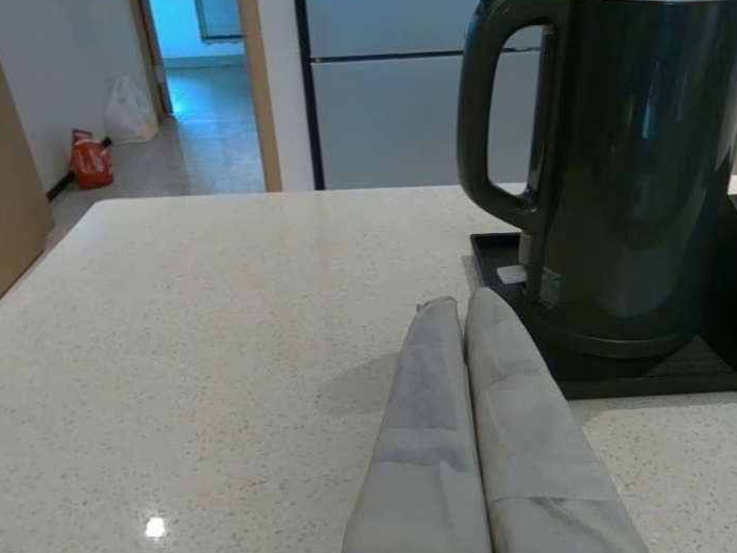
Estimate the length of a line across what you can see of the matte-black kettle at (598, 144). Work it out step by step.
Physical span ≈ 18.4 cm
Edges: (458, 112), (730, 175)
Apparent span = √((730 − 458)² + (175 − 112)²) = 279 px
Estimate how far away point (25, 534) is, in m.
0.388
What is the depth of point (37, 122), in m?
3.312
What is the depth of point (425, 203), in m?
0.765
